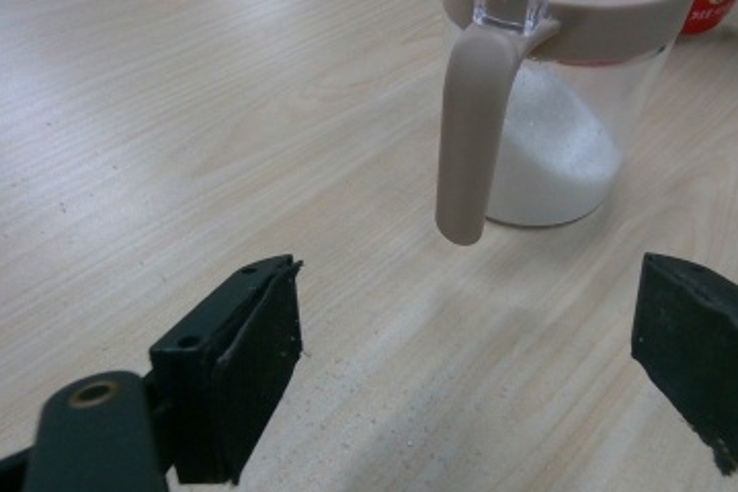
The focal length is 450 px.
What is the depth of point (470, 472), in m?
0.129
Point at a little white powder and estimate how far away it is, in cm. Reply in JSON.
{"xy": [560, 158], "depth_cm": 16.0}
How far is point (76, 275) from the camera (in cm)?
17.0
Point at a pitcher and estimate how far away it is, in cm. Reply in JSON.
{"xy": [540, 111], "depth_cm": 14.5}
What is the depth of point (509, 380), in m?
0.147
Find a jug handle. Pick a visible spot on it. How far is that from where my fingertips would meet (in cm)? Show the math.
Where the fingertips would meet: at (470, 275), depth ≈ 11.4 cm
Jug handle: at (490, 50), depth ≈ 10.9 cm
Ahead = object depth - fingertip depth = 10.9 - 11.4 = -0.5 cm
Right of the fingertips ≈ 0.5 cm
Down from the fingertips ≈ -5.6 cm
Straight-line distance = √(ahead² + right² + down²) = √((-0.5)² + 0.5² + (-5.6)²) = 5.6 cm
